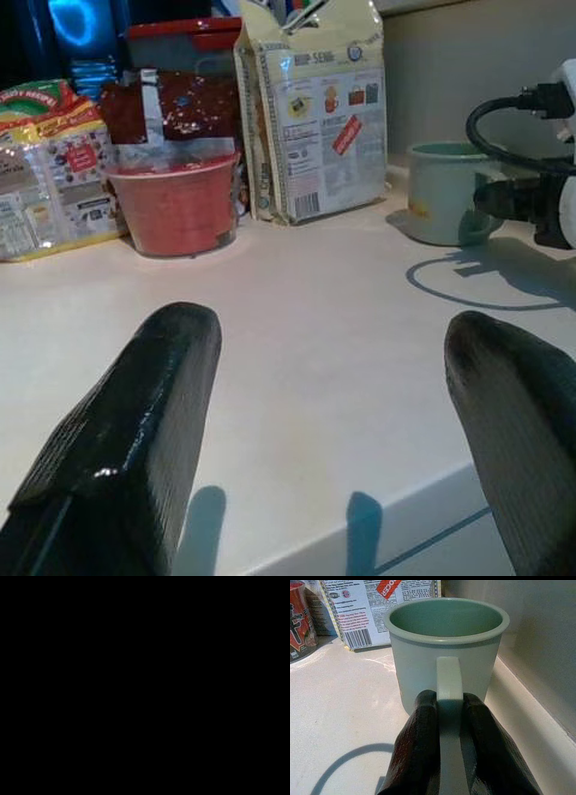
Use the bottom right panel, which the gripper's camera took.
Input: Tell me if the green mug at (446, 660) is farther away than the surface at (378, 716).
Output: No.
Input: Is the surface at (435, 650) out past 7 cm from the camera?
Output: Yes.
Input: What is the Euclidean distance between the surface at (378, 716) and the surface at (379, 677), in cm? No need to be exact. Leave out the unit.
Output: 6
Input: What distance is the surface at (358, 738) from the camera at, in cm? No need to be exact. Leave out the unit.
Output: 14
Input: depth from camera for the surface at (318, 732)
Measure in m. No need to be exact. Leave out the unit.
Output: 0.15
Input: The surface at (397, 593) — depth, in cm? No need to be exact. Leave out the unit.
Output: 22
